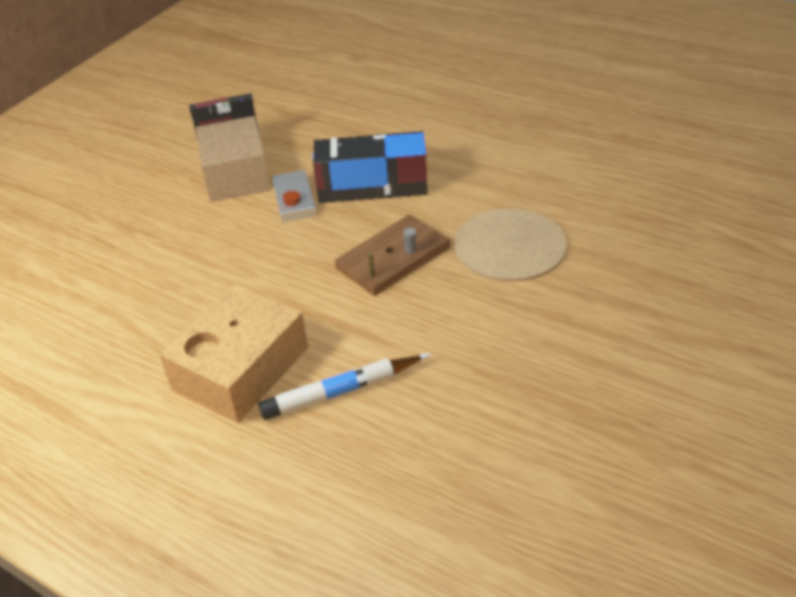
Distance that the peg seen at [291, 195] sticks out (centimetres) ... 0.7
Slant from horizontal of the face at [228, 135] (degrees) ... 0
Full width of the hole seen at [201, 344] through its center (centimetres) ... 2.9
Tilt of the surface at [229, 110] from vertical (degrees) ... 18
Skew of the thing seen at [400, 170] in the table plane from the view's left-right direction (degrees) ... 3
